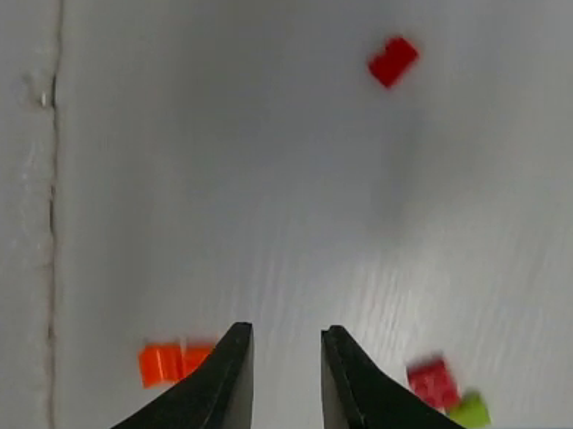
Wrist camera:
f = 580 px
[request] What's the z-distance of the red brick seen at (393, 60) from the camera?
[reply] 8.0 in
[request] Depth comparison between the point at (91, 249) and the point at (535, 28): which is farther?
[reply] the point at (91, 249)
[request] Depth estimate for the point at (276, 71), please.
[reply] 8.3 in
[request] Camera distance of the point at (472, 344)?
[reply] 8.8 in
[request] The red brick seen at (393, 60) to the point at (91, 249), how far?
[reply] 5.4 in
